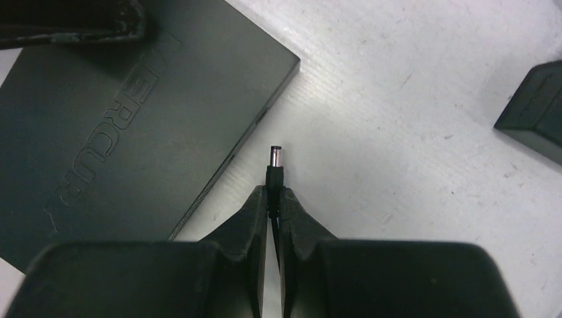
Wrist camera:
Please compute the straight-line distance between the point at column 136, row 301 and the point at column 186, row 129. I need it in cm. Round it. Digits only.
10

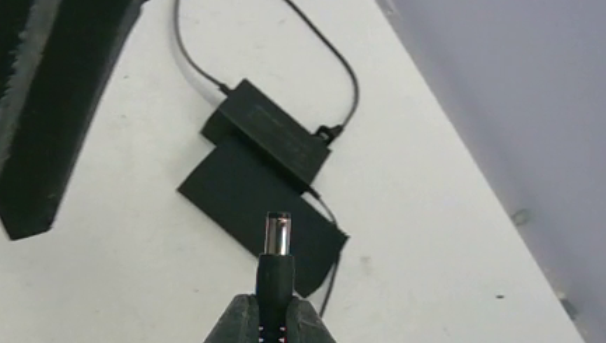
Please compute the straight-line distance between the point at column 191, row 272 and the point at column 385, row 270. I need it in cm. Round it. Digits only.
20

